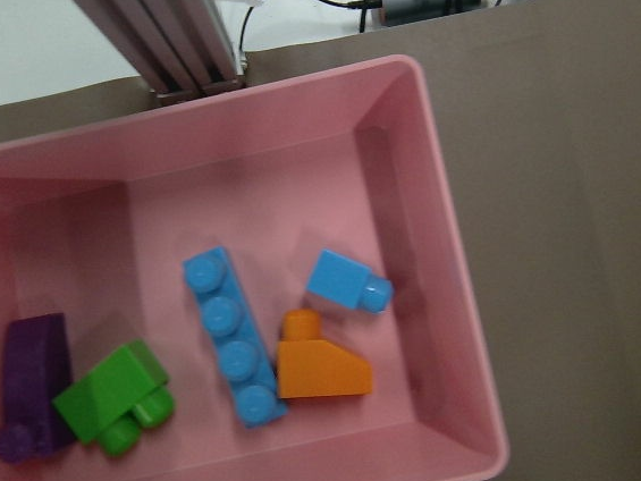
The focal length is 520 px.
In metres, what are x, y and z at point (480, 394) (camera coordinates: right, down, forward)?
(0.091, 0.087, 0.299)

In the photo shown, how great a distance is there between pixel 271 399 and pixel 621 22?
1.281 ft

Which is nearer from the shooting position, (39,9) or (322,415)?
(322,415)

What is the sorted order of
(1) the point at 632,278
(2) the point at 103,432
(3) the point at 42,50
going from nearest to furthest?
(2) the point at 103,432 → (1) the point at 632,278 → (3) the point at 42,50

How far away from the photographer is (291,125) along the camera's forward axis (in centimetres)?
36.9

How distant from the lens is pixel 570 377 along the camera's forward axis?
38.7 cm

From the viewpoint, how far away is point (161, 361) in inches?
15.58

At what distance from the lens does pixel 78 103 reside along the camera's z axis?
16.42 inches

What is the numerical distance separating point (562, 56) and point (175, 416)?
404 mm

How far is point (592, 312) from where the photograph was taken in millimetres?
390

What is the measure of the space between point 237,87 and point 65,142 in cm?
13.5

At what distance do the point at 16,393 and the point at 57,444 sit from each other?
0.045 m

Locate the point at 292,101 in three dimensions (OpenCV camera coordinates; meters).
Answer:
(-0.018, -0.087, 0.328)

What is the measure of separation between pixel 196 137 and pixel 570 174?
0.278 m

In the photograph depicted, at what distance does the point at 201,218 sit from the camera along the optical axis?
40.4 centimetres

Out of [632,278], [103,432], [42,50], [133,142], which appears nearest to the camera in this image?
[133,142]

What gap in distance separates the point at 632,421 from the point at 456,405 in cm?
13.9

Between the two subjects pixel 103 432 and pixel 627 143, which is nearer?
pixel 103 432

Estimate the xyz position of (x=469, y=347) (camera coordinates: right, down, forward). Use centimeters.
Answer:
(8.6, 6.2, 30.5)

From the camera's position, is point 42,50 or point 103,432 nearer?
point 103,432

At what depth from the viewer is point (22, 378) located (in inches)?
14.34

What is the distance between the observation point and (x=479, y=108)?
40.5 centimetres

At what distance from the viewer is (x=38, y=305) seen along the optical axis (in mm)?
401
